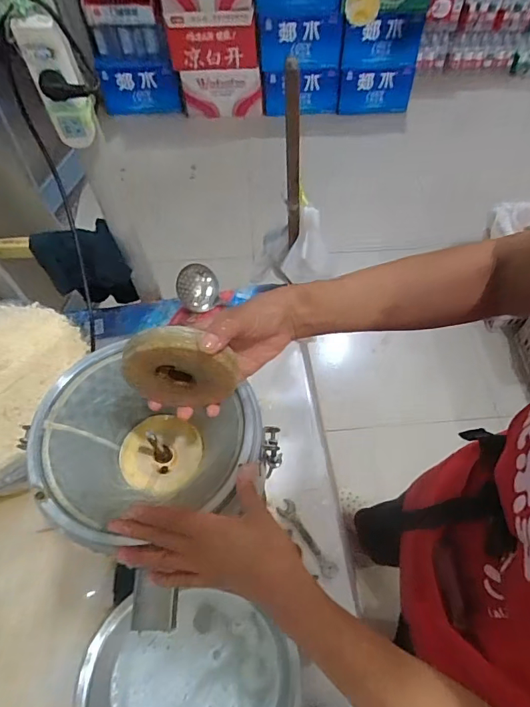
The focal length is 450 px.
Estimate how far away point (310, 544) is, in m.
0.831
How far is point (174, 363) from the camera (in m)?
0.398
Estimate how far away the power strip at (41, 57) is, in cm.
64.2
